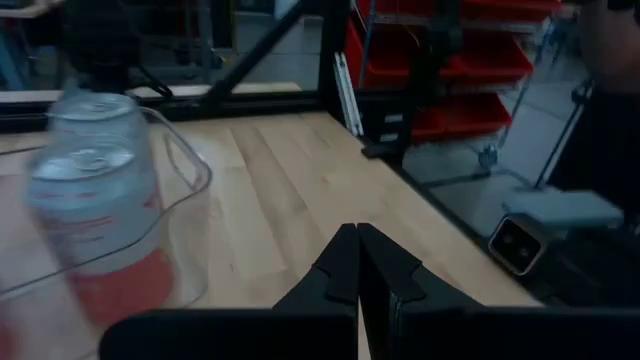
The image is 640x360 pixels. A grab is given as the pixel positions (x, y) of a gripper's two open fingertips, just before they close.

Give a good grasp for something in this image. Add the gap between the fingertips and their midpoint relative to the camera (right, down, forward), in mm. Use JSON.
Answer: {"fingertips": [[177, 162], [200, 156]], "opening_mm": 32, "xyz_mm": [-176, -31, 428]}

